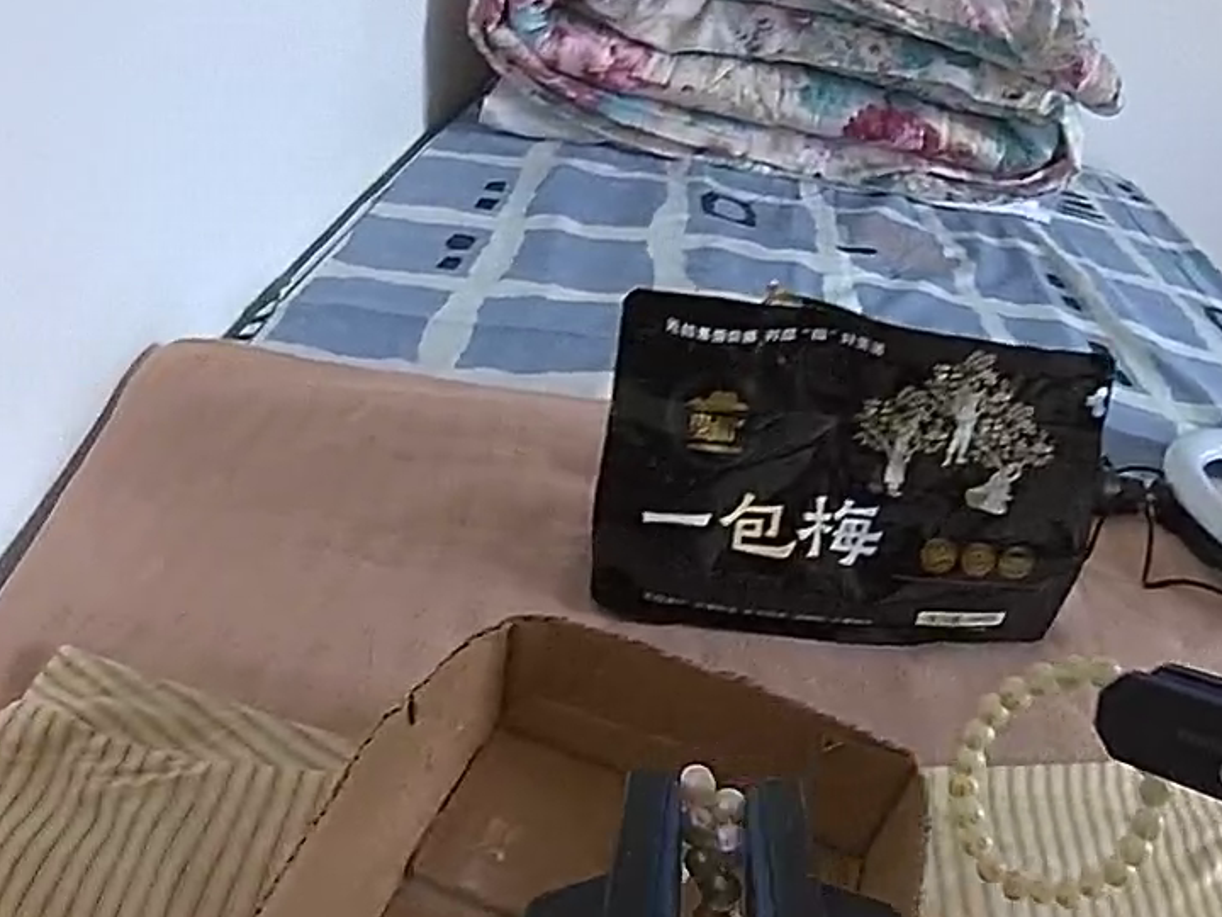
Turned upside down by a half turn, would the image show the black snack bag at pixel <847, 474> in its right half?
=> no
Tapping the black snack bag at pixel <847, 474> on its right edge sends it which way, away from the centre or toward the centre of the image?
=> toward the centre
